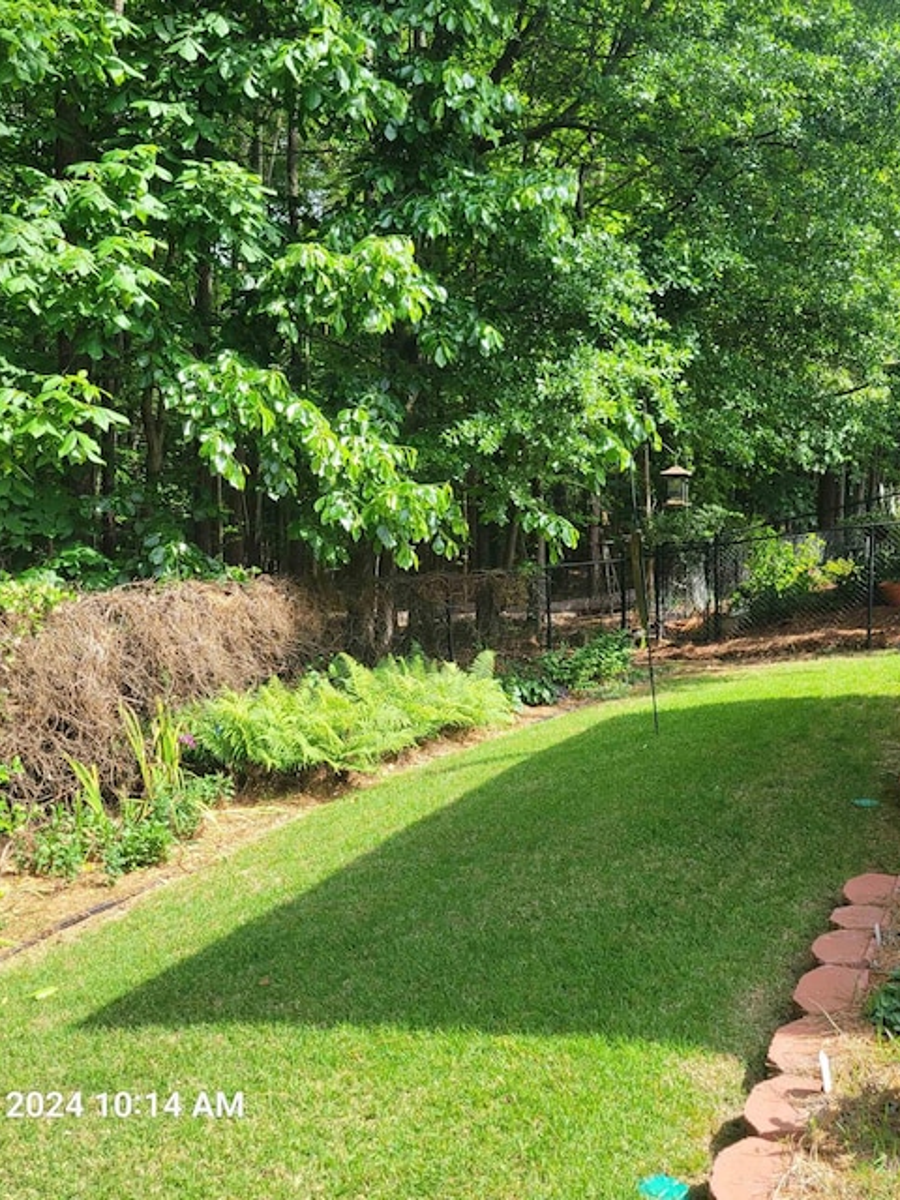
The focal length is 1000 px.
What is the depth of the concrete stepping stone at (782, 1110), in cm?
267.8
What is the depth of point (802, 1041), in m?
2.971
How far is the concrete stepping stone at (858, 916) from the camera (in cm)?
382.2
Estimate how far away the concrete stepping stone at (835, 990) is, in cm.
328.3
